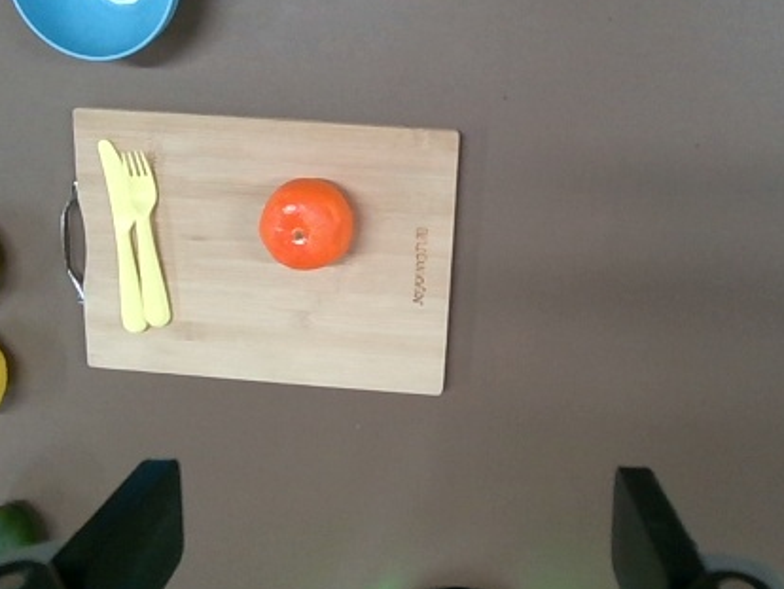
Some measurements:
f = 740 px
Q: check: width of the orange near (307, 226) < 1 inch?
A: Nope
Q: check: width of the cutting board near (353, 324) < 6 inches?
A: Nope
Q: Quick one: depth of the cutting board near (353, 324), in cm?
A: ~65.8 centimetres
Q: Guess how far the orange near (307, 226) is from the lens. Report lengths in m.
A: ~0.577 metres
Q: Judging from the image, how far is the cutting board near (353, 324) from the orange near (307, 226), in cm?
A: ~12.2 centimetres
